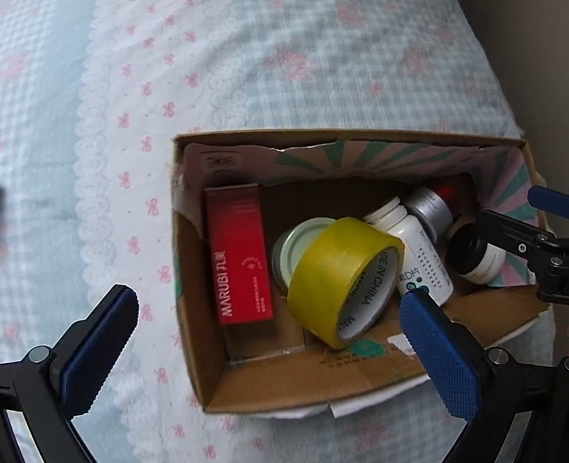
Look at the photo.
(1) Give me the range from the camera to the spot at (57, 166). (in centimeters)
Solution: 24.4 centimeters
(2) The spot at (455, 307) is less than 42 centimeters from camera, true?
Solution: Yes
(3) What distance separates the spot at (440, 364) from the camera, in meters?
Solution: 0.082 meters
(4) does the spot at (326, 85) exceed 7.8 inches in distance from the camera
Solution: Yes
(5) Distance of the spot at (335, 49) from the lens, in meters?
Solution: 0.308 meters
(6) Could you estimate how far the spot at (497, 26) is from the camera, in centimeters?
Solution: 45.3 centimeters
